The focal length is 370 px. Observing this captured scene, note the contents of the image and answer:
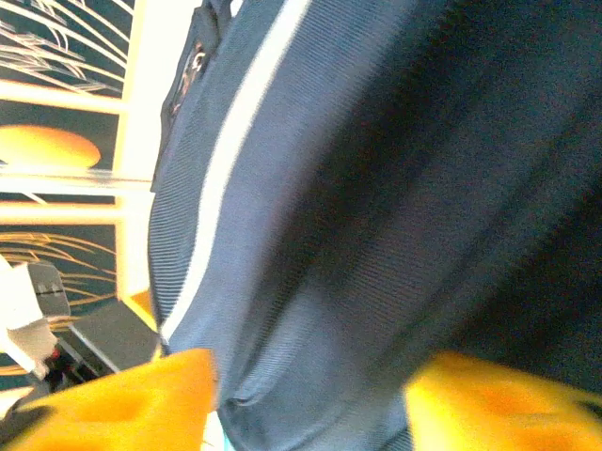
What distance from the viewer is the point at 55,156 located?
711mm

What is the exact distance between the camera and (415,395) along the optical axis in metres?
0.078

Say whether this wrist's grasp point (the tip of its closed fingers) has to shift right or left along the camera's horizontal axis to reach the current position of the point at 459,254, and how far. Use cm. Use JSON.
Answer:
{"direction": "right", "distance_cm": 2.8}

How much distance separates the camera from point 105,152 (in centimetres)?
72.3

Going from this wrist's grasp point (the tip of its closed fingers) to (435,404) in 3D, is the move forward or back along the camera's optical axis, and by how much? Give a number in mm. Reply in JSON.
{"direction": "back", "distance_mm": 23}

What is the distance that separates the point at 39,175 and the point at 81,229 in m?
0.134

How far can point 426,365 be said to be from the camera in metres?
0.077

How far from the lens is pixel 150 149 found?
28.95 inches

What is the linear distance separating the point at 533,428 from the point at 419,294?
2.7 cm

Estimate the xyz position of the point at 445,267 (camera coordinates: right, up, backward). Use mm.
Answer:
(28, -7, -71)

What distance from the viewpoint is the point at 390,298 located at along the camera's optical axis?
0.249 feet

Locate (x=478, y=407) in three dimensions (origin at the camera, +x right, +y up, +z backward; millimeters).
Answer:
(30, -30, -62)

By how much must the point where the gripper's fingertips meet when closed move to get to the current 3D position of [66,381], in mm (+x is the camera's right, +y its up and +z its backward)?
(-147, -60, -135)

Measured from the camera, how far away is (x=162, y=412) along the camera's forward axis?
6.2cm

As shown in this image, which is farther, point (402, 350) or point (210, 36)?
point (210, 36)

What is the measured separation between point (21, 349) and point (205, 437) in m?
0.233

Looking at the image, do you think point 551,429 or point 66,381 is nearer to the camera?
point 551,429

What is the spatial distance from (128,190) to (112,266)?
171 mm

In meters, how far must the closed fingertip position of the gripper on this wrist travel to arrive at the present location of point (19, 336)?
0.251

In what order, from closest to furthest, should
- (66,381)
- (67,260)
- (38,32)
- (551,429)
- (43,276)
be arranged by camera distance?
(551,429), (66,381), (43,276), (38,32), (67,260)

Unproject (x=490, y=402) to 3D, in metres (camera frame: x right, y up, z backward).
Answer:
(0.033, -0.030, -0.065)

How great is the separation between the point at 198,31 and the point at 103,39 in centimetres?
26.9

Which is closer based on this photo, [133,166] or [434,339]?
[434,339]

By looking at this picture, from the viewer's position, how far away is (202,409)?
8.2 cm

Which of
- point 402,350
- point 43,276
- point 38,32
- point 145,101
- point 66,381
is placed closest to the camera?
point 402,350

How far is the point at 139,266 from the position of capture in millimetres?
799

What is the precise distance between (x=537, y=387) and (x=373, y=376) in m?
0.031
